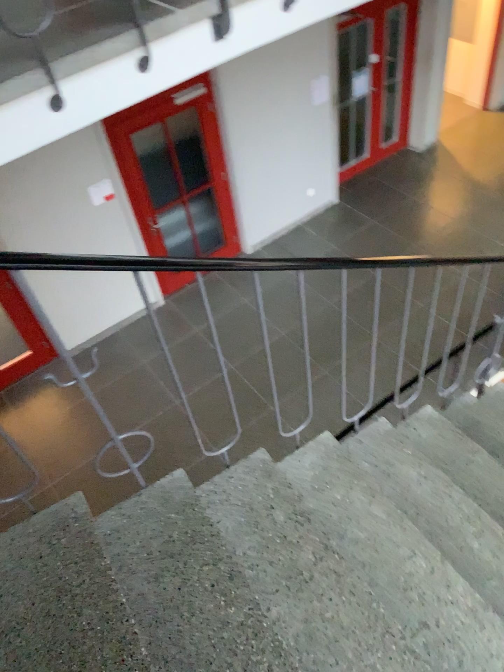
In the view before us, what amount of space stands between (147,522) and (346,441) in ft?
2.94

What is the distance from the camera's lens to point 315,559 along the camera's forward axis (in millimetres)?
1705

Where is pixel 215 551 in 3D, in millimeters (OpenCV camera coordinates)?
(-101, 633, 1582)

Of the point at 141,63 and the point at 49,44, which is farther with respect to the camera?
the point at 141,63

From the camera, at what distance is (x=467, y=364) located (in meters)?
2.65

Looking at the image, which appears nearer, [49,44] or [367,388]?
[49,44]

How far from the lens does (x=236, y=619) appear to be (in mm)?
1456

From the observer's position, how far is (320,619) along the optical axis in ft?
5.12

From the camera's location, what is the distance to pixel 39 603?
1.37m

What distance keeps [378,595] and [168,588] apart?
0.64m

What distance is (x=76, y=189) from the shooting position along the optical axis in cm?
497

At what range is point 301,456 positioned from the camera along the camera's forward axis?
2.06 metres

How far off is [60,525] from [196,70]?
1.43 metres

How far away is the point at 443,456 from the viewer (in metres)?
2.35

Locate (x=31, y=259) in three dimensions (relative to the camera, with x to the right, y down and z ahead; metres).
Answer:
(-0.44, -0.14, 1.11)

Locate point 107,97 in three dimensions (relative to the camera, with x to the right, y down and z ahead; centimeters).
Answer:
(-42, -69, 165)

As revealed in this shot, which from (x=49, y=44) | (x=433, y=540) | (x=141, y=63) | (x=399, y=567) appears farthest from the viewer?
(x=433, y=540)

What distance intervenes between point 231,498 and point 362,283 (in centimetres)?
83

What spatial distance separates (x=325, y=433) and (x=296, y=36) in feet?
4.65

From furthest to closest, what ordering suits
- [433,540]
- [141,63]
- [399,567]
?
[433,540], [399,567], [141,63]

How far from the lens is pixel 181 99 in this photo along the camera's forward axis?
185cm

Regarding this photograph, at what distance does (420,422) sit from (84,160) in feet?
12.3

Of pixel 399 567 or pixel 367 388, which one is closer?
pixel 399 567
